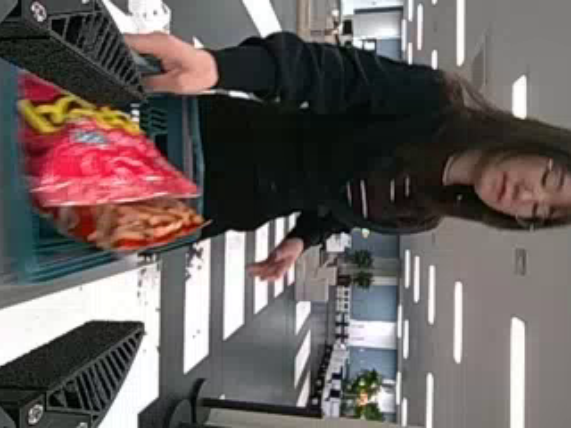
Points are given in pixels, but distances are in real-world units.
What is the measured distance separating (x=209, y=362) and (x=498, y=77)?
446.1 cm

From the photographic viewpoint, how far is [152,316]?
2.155m

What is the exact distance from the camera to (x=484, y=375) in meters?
4.793

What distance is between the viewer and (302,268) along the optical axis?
6965 millimetres

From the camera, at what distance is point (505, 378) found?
4.108m

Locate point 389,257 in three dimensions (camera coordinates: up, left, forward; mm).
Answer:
(-1570, -3748, 13869)

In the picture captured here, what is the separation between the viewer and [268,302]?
188.08 inches

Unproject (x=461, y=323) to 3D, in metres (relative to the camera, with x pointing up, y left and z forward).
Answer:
(-1.691, -2.705, 5.910)

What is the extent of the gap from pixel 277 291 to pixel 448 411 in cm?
379.5

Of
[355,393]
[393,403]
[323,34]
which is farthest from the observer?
[393,403]

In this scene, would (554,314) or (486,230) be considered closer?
(554,314)

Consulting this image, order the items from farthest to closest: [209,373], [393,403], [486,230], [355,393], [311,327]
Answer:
[393,403], [355,393], [311,327], [486,230], [209,373]

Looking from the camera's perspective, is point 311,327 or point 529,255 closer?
point 529,255

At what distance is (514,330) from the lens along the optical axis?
3829 millimetres

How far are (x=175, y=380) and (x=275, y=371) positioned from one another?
3040 mm

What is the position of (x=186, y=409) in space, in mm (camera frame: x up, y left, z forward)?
(-1255, 634, 2479)

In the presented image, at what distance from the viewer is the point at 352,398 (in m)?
9.980

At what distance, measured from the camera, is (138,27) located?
196.9cm

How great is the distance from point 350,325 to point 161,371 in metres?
12.648

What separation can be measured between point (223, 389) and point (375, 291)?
1137.3cm

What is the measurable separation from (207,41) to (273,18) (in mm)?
2280

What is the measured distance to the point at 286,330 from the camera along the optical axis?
5912 mm

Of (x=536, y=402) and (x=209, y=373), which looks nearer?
(x=209, y=373)
